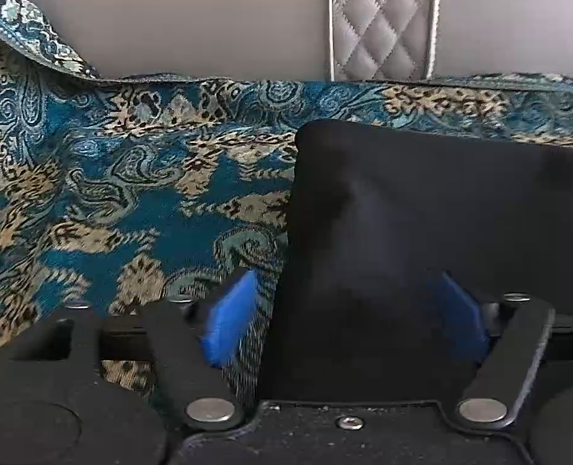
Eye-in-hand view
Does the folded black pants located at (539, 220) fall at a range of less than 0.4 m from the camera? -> yes
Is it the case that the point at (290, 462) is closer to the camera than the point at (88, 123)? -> yes
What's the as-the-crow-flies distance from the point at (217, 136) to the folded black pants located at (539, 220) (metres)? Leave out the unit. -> 0.233
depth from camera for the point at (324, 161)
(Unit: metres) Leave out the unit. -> 0.211
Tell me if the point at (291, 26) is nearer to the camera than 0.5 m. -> yes
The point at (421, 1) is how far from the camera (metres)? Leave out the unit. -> 0.325
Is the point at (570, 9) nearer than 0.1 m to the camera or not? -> no
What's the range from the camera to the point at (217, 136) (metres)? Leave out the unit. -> 0.338
